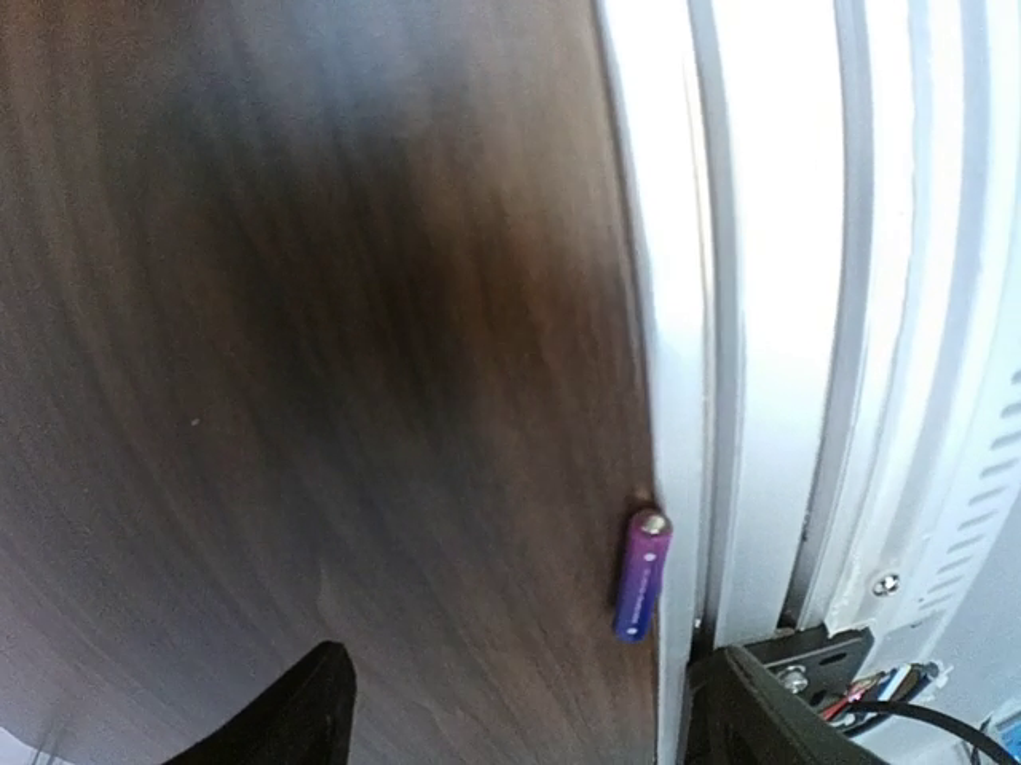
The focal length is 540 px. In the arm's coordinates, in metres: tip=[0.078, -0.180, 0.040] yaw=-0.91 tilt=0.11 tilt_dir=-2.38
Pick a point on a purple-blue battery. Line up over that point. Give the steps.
Purple-blue battery: pixel (650, 533)
Going straight down, the gripper lands at: (528, 532)
Error right in the image ≈ 0.029 m
Error up in the image ≈ 0.004 m
Image right, in the arm's axes = (cos(yaw), sin(yaw)) = (cos(-0.91), sin(-0.91)) = (0.614, -0.790)
Image up, in the arm's axes = (-sin(yaw), cos(yaw)) = (0.790, 0.614)
Move = error right · image right + error up · image up = 0.029 · (0.614, -0.790) + 0.004 · (0.790, 0.614) = (0.021, -0.020) m
Goal = tip + move = (0.078, -0.180) + (0.021, -0.020) = (0.099, -0.200) m
Distance to move = √(0.021² + (-0.020)²) = 0.029 m
Lined up before the move (within 0.02 m)? 0.029 ≥ 0.02, so no
